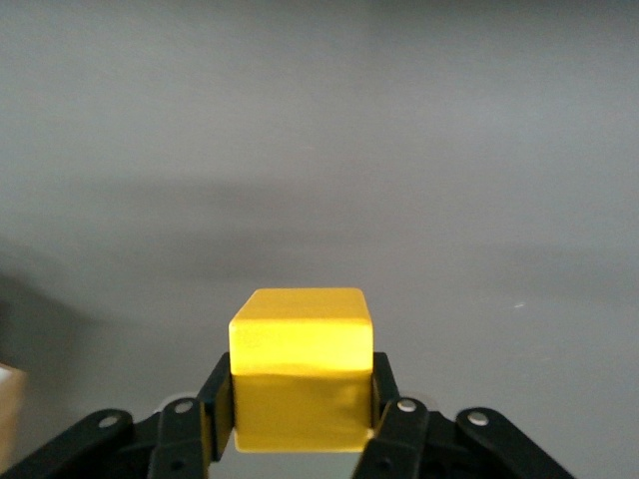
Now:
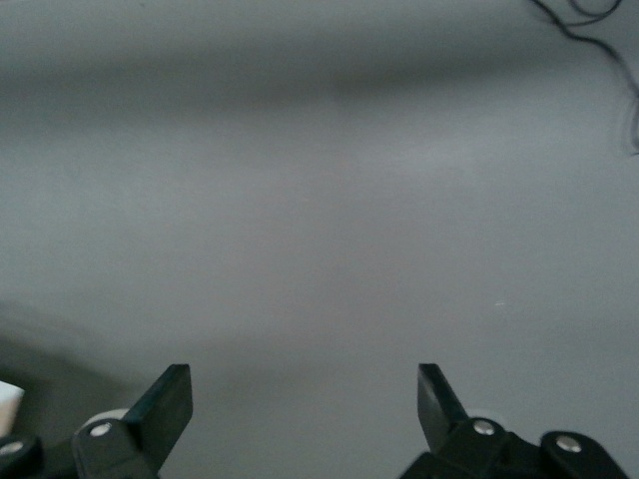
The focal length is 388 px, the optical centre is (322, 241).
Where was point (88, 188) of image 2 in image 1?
[32, 87]
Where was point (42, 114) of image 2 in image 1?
out of view
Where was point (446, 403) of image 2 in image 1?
on the gripper
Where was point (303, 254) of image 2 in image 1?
[297, 214]
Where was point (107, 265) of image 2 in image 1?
[62, 190]
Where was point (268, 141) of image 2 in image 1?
[269, 58]
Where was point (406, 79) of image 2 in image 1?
out of view
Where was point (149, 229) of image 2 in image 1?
[111, 153]
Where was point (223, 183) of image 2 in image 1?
[205, 108]
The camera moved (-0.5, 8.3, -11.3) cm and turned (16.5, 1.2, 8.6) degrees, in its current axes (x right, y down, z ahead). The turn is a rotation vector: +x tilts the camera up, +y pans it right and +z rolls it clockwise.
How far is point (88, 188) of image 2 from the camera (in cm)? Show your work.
In image 1: (32, 87)
Lens distortion: small
Without the rotation = (32, 87) rotated by (-16.5, -1.2, -8.6) degrees = (24, 247)
Shift in x = 24 - 88 = -64 px
Pixels from centre = 24 - 322 = -298 px
Depth = (focal length × move right - pixels from centre × move ahead) / shift = (388 × (-0.5) - (-298) × (-11.3)) / (-64) = (-194 - 3367.4) / (-64) = -3561.4 / (-64) = 55.6 cm
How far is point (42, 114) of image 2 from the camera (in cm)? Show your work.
In image 1: out of view, so can't triangulate
Estimated depth ≈ 55.2 cm
